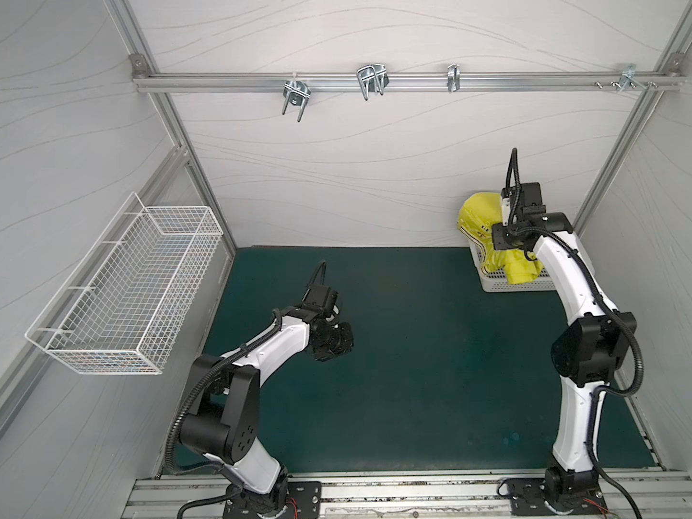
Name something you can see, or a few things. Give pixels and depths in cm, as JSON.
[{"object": "horizontal aluminium top rail", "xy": [358, 82], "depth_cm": 68.5}]
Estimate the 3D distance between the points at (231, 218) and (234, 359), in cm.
80.3
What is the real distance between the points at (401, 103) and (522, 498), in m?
0.95
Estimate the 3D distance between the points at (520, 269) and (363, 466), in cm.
60.2
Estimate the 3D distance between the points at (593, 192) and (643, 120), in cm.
22.7
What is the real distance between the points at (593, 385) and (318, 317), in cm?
50.3
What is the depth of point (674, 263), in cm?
81.4
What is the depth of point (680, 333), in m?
0.79
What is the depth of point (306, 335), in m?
0.65
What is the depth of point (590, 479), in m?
0.66
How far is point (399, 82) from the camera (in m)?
0.81
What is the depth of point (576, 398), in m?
0.60
